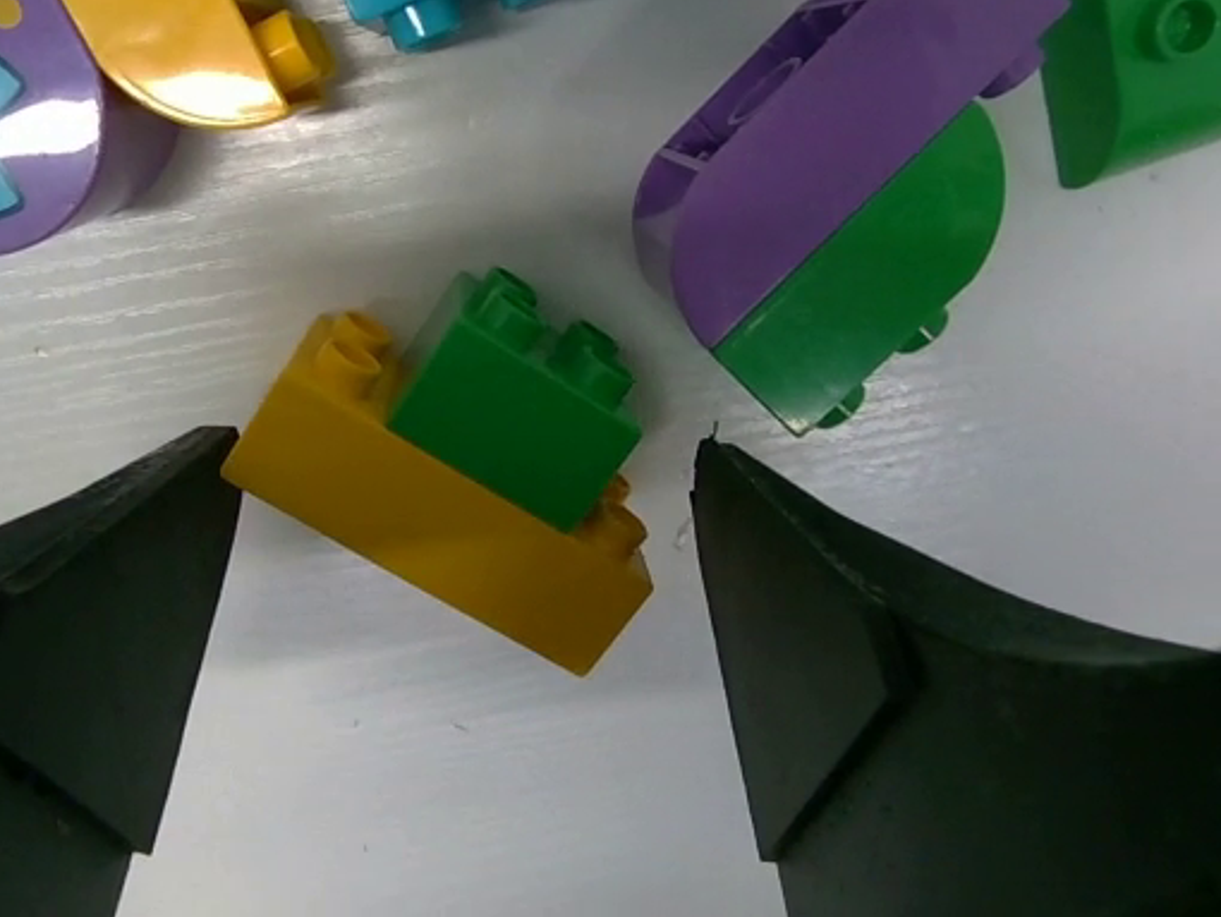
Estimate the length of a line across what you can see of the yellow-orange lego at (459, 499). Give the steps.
True size: about 6.1 cm
Endpoints: (276, 385), (636, 609)
Size in the image = sqrt((636 - 276)^2 + (609 - 385)^2) = 424 px
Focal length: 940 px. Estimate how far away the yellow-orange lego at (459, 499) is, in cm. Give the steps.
Distance = focal length * true size / size in the image = 940 * 6.1 / 424 = 13.5 cm
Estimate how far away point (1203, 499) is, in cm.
17.3
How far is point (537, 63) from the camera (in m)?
0.148
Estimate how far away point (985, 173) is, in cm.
12.4
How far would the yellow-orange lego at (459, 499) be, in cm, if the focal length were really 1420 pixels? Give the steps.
Distance = focal length * true size / size in the image = 1420 * 6.1 / 424 = 20.4 cm
